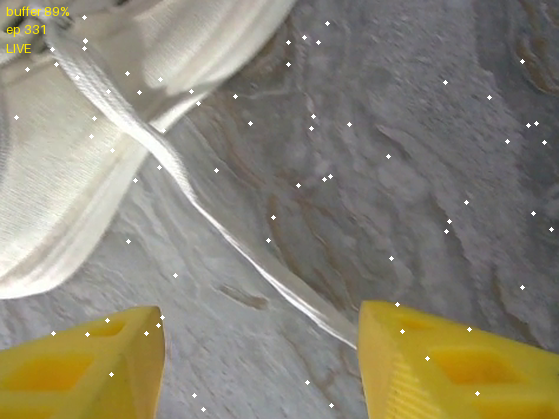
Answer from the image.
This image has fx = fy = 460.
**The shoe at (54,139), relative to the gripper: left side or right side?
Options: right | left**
left

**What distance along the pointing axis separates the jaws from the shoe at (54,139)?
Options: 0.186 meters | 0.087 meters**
0.087 meters

